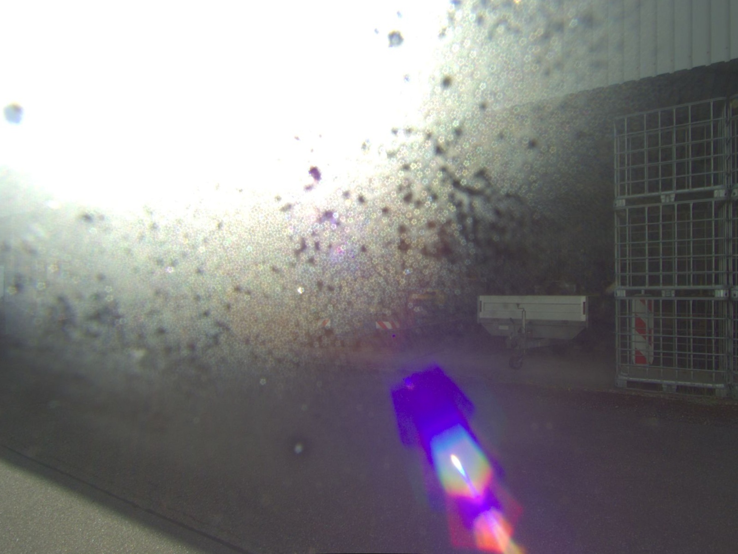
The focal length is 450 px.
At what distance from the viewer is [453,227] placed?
2225 cm

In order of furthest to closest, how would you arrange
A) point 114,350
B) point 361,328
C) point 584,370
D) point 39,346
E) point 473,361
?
point 39,346
point 114,350
point 361,328
point 473,361
point 584,370

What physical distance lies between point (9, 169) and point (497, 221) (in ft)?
63.4

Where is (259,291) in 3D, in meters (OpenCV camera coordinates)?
(-2.63, 0.33, 10.94)

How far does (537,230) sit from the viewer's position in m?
20.2

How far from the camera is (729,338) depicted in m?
5.44

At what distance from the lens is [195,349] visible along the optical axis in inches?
382

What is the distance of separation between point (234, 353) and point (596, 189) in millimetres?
13069

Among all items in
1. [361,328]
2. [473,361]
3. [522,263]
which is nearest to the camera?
[473,361]

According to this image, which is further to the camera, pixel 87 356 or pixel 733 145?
pixel 87 356

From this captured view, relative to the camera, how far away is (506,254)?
19.9m

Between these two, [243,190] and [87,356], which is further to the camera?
[243,190]

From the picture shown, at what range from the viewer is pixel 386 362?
26.4 feet

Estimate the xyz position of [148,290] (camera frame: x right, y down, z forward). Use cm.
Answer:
(-894, 52, 1832)

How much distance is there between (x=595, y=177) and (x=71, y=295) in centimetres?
1780

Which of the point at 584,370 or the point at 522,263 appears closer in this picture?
the point at 584,370

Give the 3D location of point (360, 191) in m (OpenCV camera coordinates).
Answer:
(-0.30, -3.13, 17.28)

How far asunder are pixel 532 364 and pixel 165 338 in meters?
8.35

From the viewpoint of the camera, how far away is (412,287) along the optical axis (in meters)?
11.8

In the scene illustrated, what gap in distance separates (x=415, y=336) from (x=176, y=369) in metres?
6.11

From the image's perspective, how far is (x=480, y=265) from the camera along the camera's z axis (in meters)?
17.4

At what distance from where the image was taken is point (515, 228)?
2077 centimetres

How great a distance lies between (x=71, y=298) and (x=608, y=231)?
20525mm
